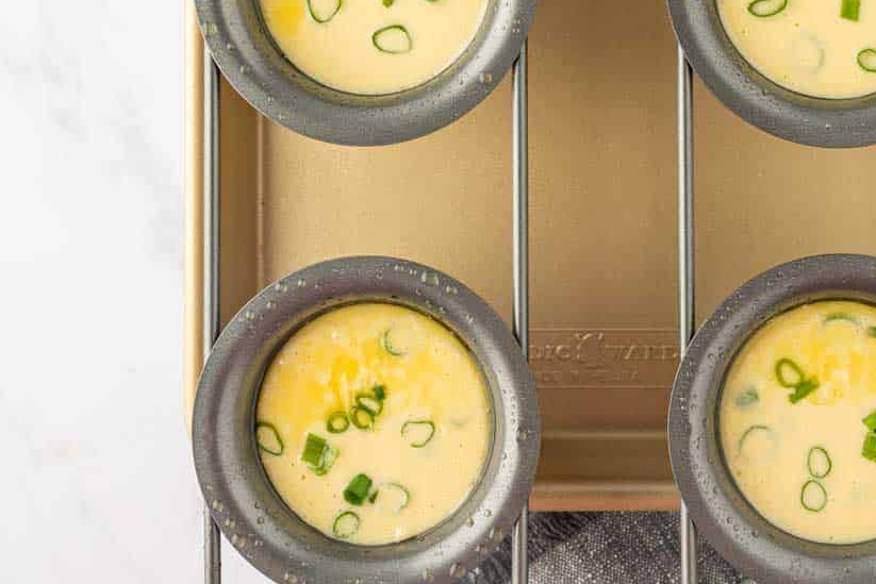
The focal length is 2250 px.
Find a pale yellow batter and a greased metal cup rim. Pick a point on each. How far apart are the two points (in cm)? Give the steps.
Pale yellow batter: at (837, 420), depth: about 66.3 cm
Greased metal cup rim: at (264, 504), depth: about 65.5 cm
Offset in the image plane: about 16.9 cm
Depth offset = 66.3 - 65.5 = 0.8 cm
Distance = sqrt(offset in the image plane^2 + depth offset^2) = sqrt(16.9^2 + 0.8^2) = 16.9 cm
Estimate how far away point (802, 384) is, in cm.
66.3
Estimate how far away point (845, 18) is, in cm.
66.4
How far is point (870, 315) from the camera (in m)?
0.67
